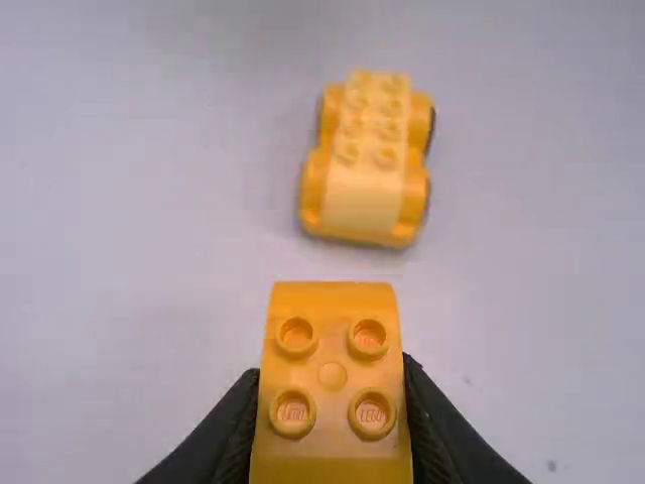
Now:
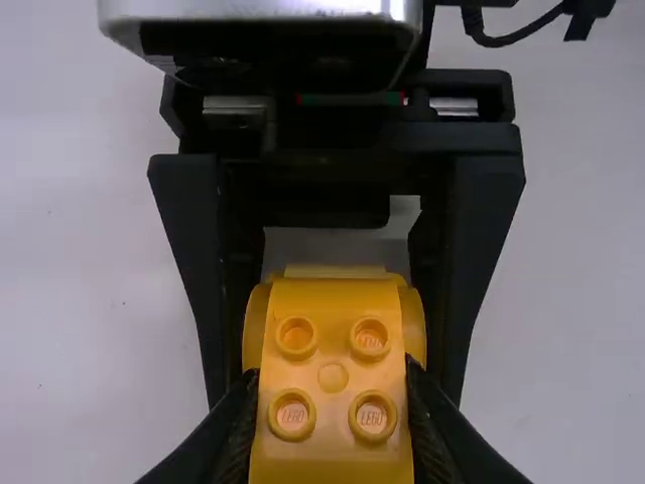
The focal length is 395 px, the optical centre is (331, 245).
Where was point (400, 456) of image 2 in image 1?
moved
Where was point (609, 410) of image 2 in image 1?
[563, 206]
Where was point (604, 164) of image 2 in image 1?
[599, 77]
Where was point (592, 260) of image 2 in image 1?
[573, 130]
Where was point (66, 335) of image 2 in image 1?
[221, 127]
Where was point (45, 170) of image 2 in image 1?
[199, 37]
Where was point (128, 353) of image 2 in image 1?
[260, 140]
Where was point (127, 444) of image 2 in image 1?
[261, 182]
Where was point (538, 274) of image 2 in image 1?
[534, 133]
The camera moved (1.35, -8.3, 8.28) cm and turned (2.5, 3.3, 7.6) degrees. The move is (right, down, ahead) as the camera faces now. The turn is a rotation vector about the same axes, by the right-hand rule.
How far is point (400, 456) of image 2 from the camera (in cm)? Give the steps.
Same point in image 1: it moved, so can't triangulate
Depth ≈ 7.9 cm
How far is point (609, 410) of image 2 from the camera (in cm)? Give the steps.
Same point in image 1: (563, 206)
Lens distortion: small
Corrected for the turn = (563, 206) rotated by (-2.5, -3.3, -7.6) degrees = (527, 196)
Shift in y = 196 − 410 = -214 px
Pixels from centre = 196 − 245 = -49 px
Depth = (focal length × move down − pixels from centre × move ahead) ÷ shift = (395 × (-8.3) − (-49) × 8.28) ÷ (-214) = (-3278.5 − (-405.72)) ÷ (-214) = -2872.78 ÷ (-214) = 13.4 cm
